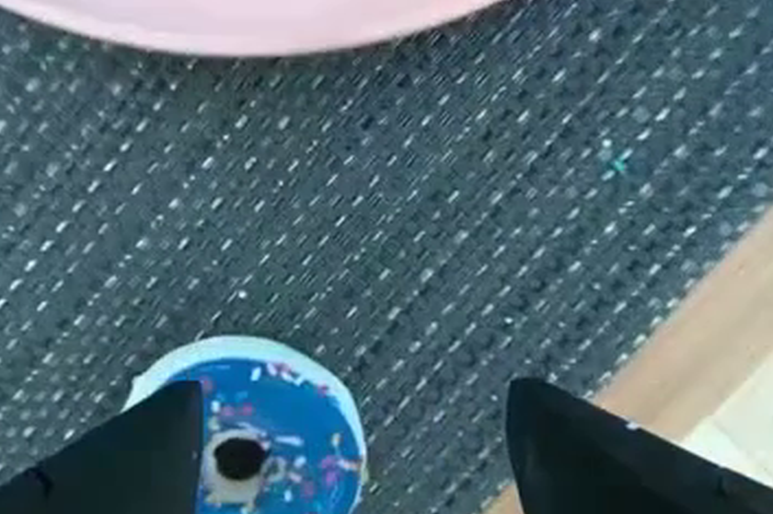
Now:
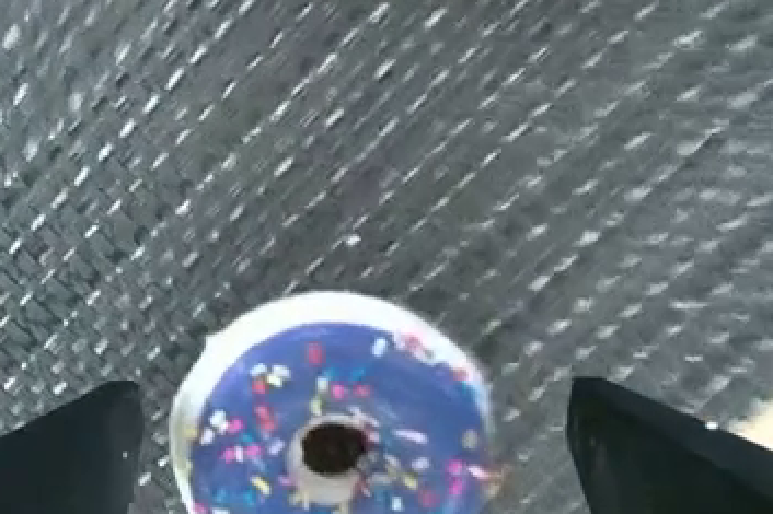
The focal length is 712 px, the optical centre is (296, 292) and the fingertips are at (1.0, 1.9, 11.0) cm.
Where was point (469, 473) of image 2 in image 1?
[338, 466]
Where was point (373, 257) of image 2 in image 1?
[260, 305]
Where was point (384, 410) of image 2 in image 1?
[266, 422]
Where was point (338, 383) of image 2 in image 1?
[227, 404]
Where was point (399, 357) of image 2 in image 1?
[272, 380]
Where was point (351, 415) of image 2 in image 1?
[244, 429]
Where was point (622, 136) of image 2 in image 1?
[443, 193]
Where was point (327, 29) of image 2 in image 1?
[204, 138]
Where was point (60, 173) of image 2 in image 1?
[14, 264]
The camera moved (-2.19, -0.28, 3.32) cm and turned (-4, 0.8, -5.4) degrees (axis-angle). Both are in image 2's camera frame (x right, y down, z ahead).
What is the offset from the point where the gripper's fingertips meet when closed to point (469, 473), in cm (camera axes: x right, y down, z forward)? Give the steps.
Same point in image 1: (338, 466)
Lens distortion: small
Corrected for the turn = (338, 466) rotated by (4, -0.8, 5.4) degrees = (314, 417)
Disparity in x = 314 - 469 = -155 px
Pixels from centre = 314 - 296 = 18 px
Depth = (focal length * move right - pixels from centre * move ahead) / disparity = (712 * (-2.19) - 18 * 3.32) / (-155) = (-1559.28 - 59.76) / (-155) = -1619.04 / (-155) = 10.4 cm
Right of the camera = (x - centre x) * depth / focal length = (469 - 296) * 10.4 / 712 = 2.5 cm
Down from the camera = (y - centre y) * depth / focal length = (473 - 292) * 10.4 / 712 = 2.6 cm
From the fingertips = (right, down, depth) - fingertips = (2.5, 2.6, 10.4) - (1.0, 1.9, 11.0) = (1.5, 0.7, -0.6) cm
Between the fingers? yes
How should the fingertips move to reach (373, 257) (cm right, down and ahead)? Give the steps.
Same point in image 1: (260, 305)
Lens distortion: small
Corrected for the turn = (260, 305) rotated by (4, -0.8, 5.4) degrees = (251, 251)
Disparity in x = 251 - 373 = -122 px
Pixels from centre = 251 - 296 = -45 px
Depth = (focal length * move right - pixels from centre * move ahead) / disparity = (712 * (-2.19) - (-45) * 3.32) / (-122) = (-1559.28 - (-149.4)) / (-122) = -1409.88 / (-122) = 11.6 cm
Right of the camera = (x - centre x) * depth / focal length = (373 - 296) * 11.6 / 712 = 1.3 cm
Down from the camera = (y - centre y) * depth / focal length = (257 - 292) * 11.6 / 712 = -0.6 cm
From the fingertips = (right, down, depth) - fingertips = (1.3, -0.6, 11.6) - (1.0, 1.9, 11.0) = (0.3, -2.5, 0.6) cm
Between the fingers? no
